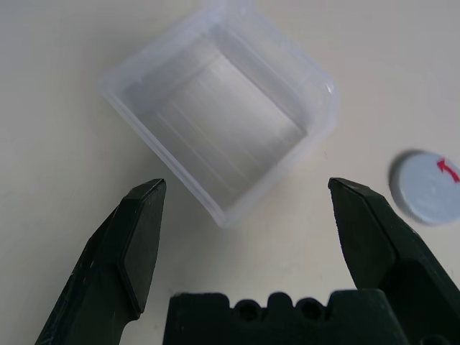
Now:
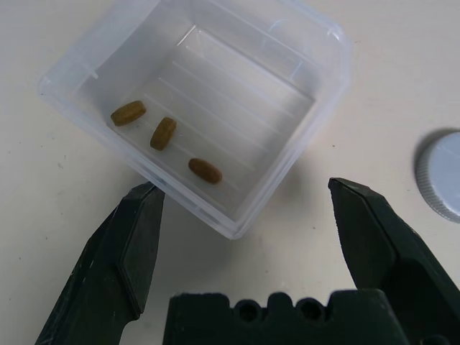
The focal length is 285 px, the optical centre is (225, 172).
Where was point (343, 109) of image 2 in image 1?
[331, 140]
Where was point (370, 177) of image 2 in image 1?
hidden
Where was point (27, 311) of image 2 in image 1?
[53, 298]
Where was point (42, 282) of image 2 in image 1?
[67, 273]
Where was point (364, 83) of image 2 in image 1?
[349, 120]
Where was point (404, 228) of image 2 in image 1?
on the gripper
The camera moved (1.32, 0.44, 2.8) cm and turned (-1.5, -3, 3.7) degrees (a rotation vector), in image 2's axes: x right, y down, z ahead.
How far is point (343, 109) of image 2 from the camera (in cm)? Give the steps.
Match in image 1: (331, 140)
Lens distortion: small
Without the rotation = (331, 140) rotated by (1.5, 3, -3.7) degrees = (346, 124)
Disparity in y = 124 − 109 = 15 px
Pixels from centre = 124 − 172 = -48 px
Depth = (focal length × move down − pixels from centre × move ahead) ÷ disparity = (285 × 0.44 − (-48) × 2.8) ÷ 15 = (125.4 − (-134.4)) ÷ 15 = 259.8 ÷ 15 = 17.3 cm
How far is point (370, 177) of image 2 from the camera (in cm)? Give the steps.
Match in image 1: hidden, so can't triangulate
Depth ≈ 15.3 cm
